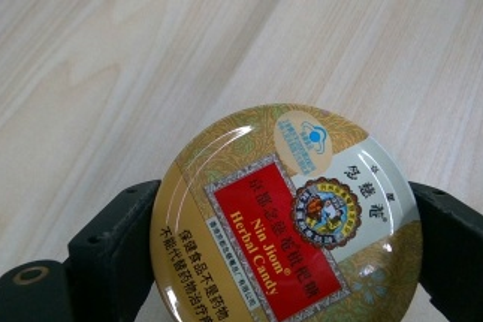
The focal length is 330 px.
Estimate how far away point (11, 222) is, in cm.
13.3
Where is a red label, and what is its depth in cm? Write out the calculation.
Pixel: (296, 279)
Endpoints: (243, 177), (310, 304)
Size in pixels = sqrt((310 - 243)^2 + (304 - 177)^2) = 144 px
Real size ≈ 3.2 cm
Distance = focal length * real size / size in pixels = 330 * 3.2 / 144 = 7.3 cm
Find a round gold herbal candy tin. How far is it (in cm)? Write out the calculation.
Pixel: (284, 235)
Endpoints: (151, 231), (419, 231)
Size in pixels = 419 - 151 = 268 px
Real size ≈ 6.4 cm
Distance = focal length * real size / size in pixels = 330 * 6.4 / 268 = 7.9 cm
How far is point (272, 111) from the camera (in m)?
0.08
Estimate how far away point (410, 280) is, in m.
0.07
